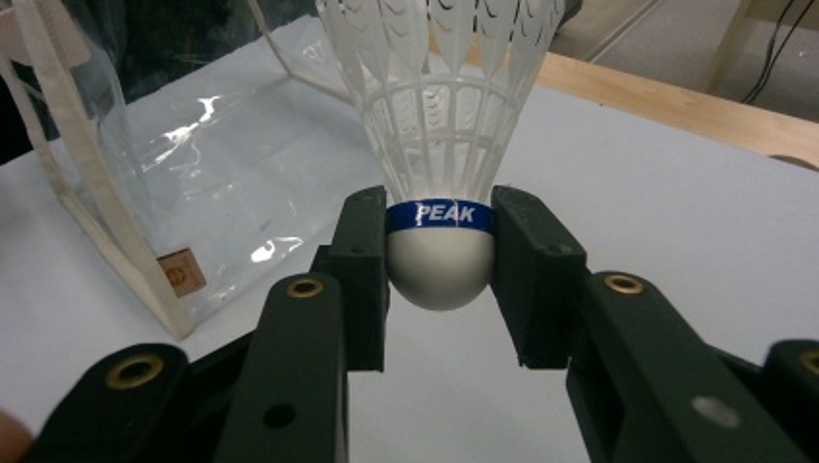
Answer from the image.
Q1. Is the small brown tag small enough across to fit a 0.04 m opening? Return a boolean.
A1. true

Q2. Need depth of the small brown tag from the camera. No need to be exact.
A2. approximately 0.24 m

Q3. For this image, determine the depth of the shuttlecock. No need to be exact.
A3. approximately 0.10 m

